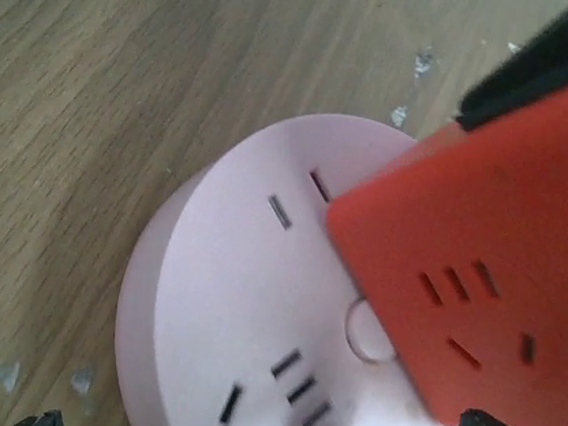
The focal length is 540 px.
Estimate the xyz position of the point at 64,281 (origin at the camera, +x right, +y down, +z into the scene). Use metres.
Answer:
(-0.048, 0.015, 0.115)

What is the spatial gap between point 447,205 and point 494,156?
0.01 metres

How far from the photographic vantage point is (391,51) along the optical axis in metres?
0.19

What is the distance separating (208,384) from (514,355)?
2.15 inches

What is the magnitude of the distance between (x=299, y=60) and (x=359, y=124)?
1.77 inches

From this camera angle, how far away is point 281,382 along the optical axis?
0.10 metres

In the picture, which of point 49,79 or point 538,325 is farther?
point 49,79

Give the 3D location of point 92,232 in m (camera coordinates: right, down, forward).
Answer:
(-0.044, 0.005, 0.121)

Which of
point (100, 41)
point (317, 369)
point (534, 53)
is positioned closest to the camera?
point (534, 53)

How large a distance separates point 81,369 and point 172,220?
0.131ft

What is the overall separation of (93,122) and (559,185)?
0.327 ft

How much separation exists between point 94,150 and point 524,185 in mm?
93

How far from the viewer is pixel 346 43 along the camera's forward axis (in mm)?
178

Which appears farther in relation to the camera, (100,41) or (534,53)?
(100,41)

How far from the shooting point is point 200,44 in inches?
5.87

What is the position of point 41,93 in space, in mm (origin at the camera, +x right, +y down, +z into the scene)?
(-56, -28, 123)

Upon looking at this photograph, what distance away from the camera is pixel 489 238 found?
8.8cm

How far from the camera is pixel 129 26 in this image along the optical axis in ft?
0.46

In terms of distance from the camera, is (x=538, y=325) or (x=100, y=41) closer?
(x=538, y=325)

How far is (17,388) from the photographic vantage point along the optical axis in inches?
4.10

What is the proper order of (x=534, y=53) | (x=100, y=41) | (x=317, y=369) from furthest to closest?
(x=100, y=41) > (x=317, y=369) > (x=534, y=53)

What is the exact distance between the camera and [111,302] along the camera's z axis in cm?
11.9

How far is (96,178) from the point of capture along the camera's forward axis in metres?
0.12
